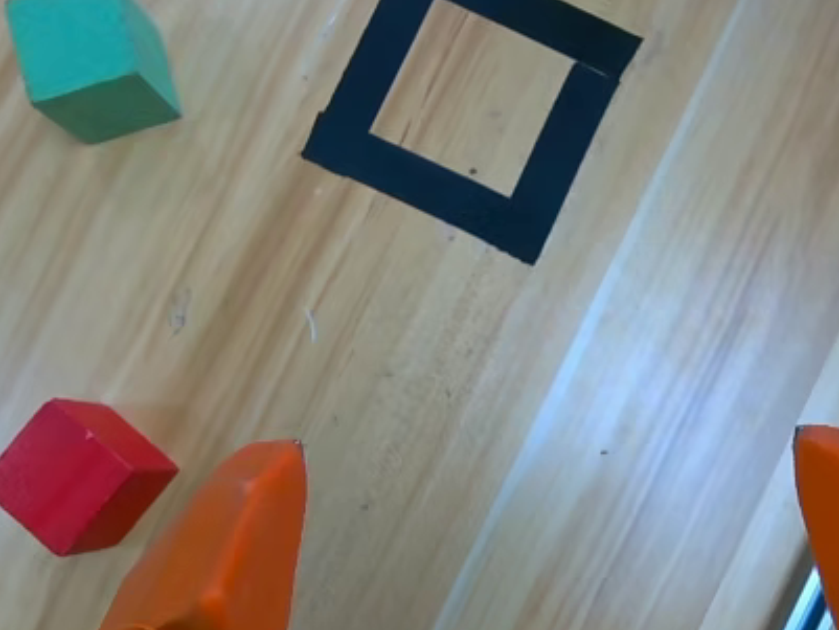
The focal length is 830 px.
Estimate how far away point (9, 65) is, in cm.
33.2
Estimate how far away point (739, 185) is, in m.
0.323
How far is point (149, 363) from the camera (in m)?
0.325
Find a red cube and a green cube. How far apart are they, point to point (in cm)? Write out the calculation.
Red cube: at (80, 474), depth ≈ 28.1 cm
Green cube: at (91, 49), depth ≈ 28.9 cm
Offset across the image ≈ 15.0 cm
Depth offset = 28.9 - 28.1 = 0.8 cm
Total distance = √(offset across the image² + depth offset²) = √(15.0² + 0.8²) = 15.0 cm
